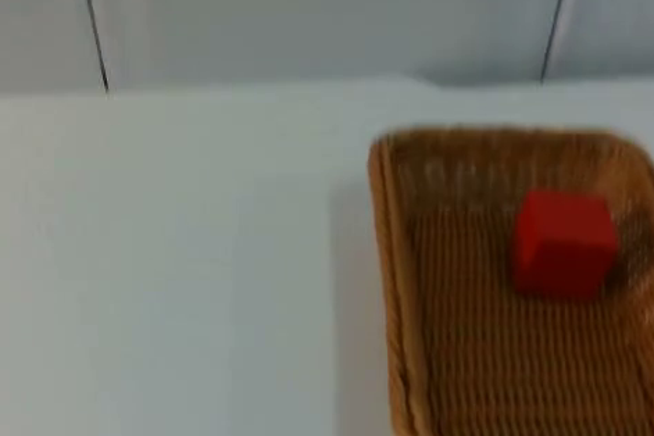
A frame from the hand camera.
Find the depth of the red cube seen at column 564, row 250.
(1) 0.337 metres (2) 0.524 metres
(2) 0.524 metres
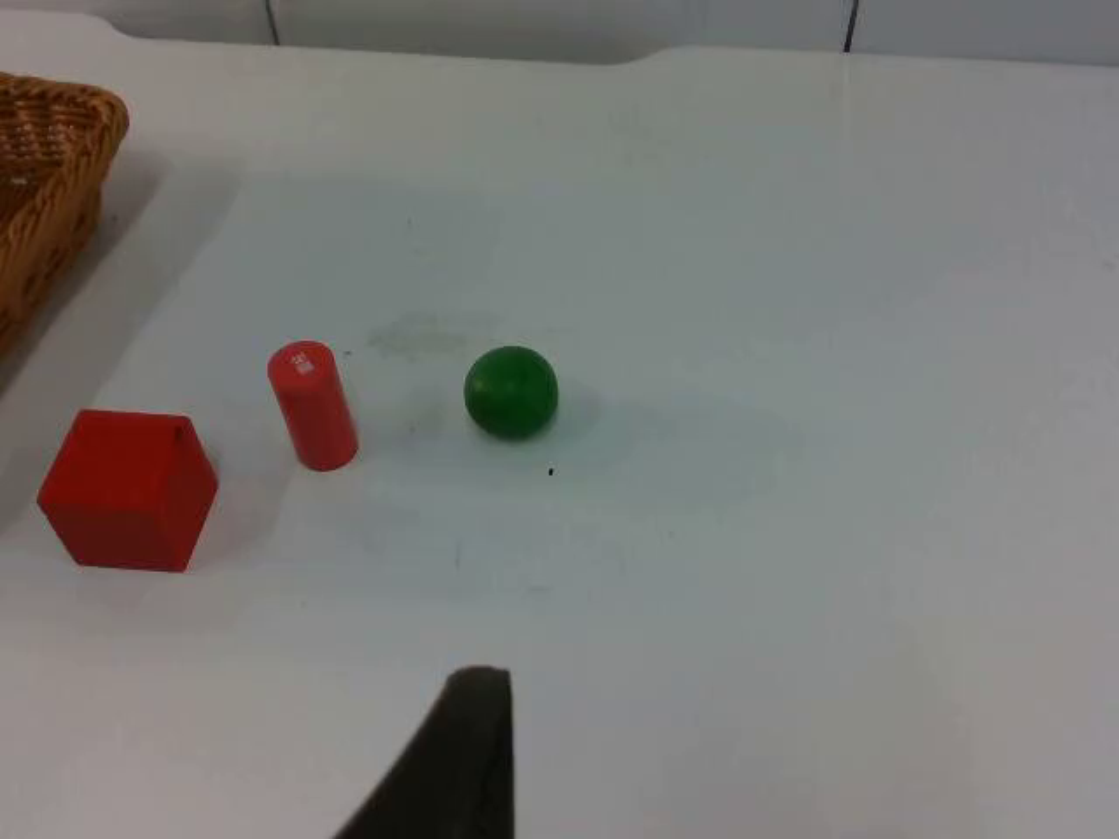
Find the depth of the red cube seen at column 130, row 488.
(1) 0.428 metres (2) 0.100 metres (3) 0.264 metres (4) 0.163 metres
(1) 0.428 metres
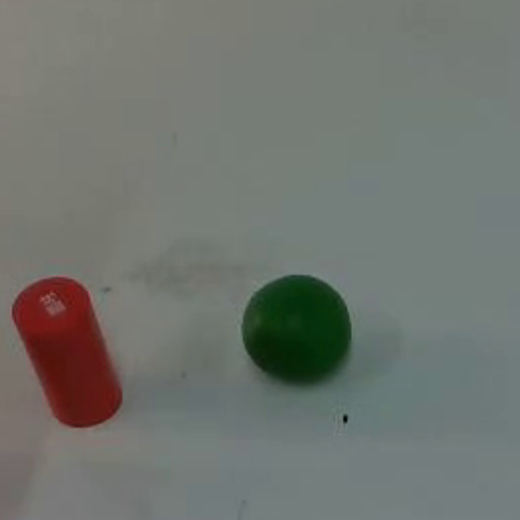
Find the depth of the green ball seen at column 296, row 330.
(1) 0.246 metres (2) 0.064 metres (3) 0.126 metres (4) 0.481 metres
(4) 0.481 metres
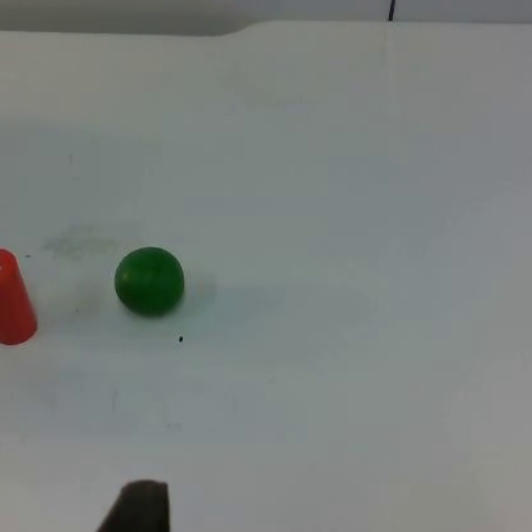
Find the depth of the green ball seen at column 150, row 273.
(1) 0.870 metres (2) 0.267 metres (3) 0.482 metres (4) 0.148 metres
(3) 0.482 metres
